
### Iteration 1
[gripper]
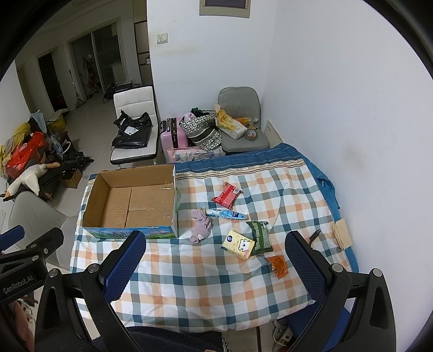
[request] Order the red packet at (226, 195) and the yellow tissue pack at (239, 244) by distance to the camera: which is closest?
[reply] the yellow tissue pack

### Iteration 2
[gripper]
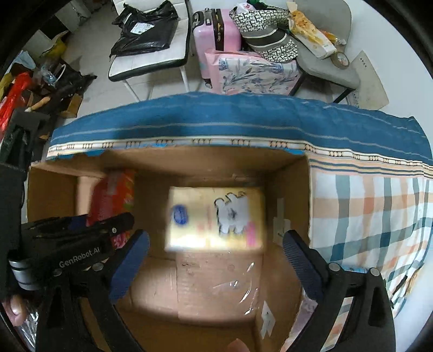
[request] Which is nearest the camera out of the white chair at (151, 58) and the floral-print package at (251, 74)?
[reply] the white chair

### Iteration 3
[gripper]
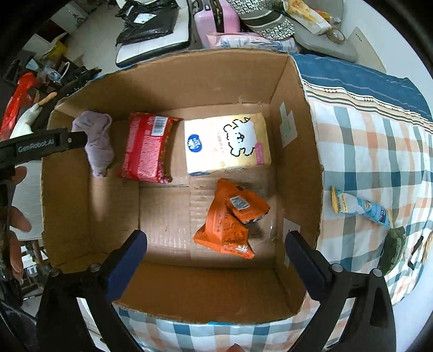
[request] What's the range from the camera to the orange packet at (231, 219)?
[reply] 16.2 cm
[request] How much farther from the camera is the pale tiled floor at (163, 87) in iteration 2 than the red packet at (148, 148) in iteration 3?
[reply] 79.7 cm
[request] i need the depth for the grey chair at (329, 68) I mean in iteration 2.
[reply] 52.6 cm
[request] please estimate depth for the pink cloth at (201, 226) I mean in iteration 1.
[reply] 52.9 cm
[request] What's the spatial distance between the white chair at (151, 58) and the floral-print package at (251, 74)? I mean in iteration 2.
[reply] 50.3 cm
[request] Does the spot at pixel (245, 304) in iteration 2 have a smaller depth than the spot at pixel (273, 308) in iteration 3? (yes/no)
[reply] no
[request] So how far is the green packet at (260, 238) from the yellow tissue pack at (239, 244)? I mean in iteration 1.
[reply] 7.3 cm
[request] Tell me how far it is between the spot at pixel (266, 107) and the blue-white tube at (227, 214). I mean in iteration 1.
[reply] 115.6 cm
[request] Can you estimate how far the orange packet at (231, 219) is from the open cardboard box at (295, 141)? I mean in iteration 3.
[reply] 9.9 cm
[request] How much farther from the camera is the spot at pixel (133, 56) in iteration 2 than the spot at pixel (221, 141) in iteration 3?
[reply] 40.6 cm
